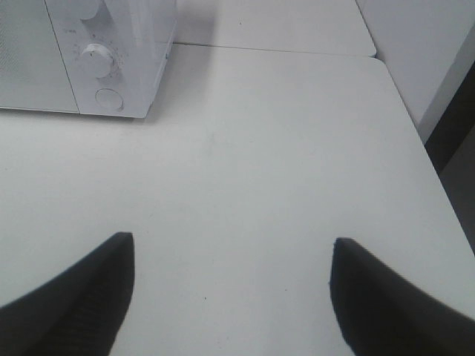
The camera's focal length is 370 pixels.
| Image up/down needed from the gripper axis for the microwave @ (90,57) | up |
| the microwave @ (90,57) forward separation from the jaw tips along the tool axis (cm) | 35.6 |
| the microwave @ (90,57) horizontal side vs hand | left |
